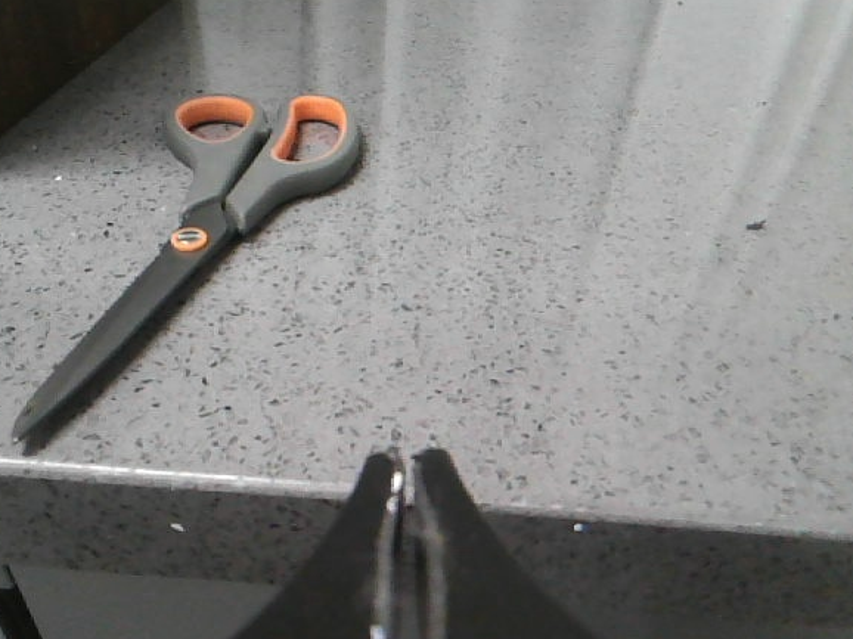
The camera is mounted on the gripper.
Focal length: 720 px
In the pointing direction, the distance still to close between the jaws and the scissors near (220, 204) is 14.2 centimeters.
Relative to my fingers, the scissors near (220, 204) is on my left.
